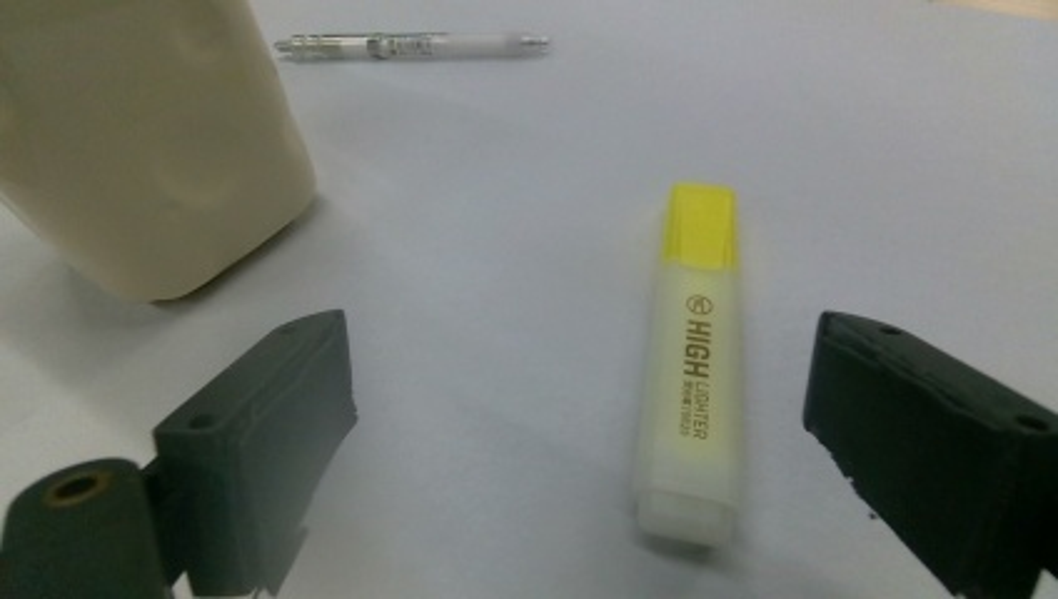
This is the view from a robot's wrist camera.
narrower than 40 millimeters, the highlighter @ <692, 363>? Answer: Yes
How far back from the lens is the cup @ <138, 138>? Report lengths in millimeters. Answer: 143 millimeters
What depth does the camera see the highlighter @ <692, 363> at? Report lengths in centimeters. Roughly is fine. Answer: 14 centimeters
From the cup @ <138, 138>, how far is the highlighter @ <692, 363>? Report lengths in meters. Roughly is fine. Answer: 0.16 meters
